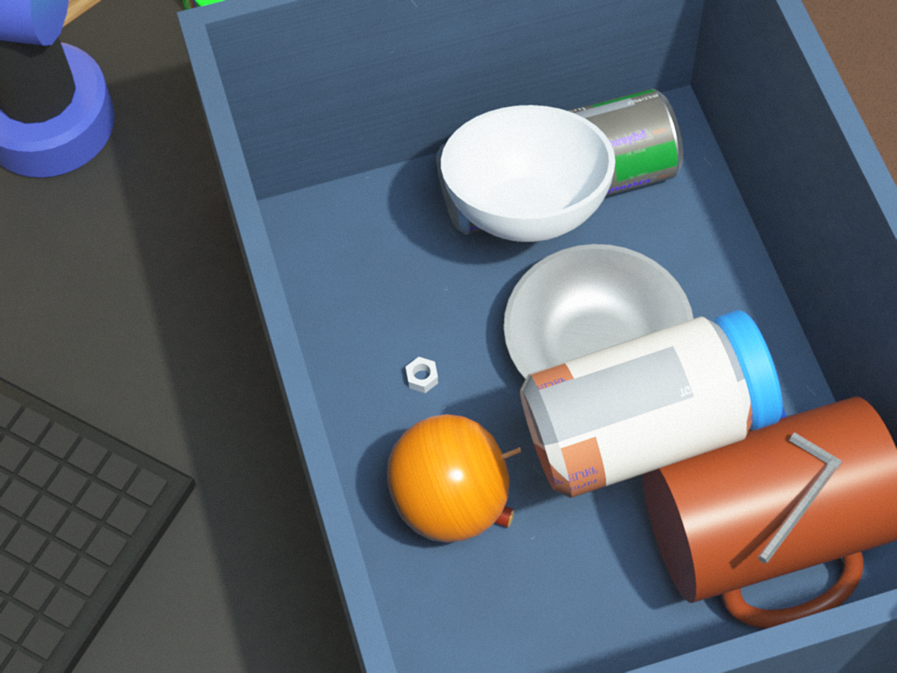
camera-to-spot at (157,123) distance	103.2 cm
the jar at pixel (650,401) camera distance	78.4 cm
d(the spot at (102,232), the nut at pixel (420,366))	21.0 cm
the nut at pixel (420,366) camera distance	94.1 cm
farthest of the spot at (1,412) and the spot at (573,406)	the spot at (1,412)
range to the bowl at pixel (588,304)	95.7 cm
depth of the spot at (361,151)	98.9 cm
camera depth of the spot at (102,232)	99.7 cm
